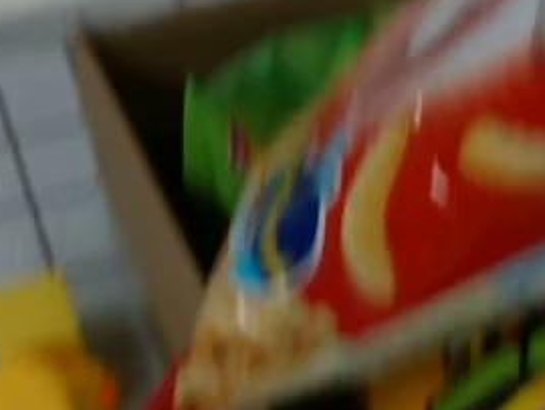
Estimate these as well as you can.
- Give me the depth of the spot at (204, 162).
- about 0.40 metres
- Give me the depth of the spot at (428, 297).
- about 0.27 metres
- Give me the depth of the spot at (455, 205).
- about 0.26 metres
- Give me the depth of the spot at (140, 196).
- about 0.39 metres
